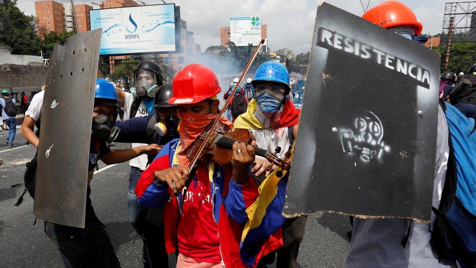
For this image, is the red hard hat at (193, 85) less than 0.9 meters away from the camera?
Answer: No.
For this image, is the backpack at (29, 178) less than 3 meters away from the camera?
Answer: Yes.
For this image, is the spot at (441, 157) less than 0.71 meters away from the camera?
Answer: No.
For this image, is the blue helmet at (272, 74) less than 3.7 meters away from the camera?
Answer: Yes.
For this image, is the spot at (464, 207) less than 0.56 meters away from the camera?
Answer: No.
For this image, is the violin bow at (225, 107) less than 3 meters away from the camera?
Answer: Yes.
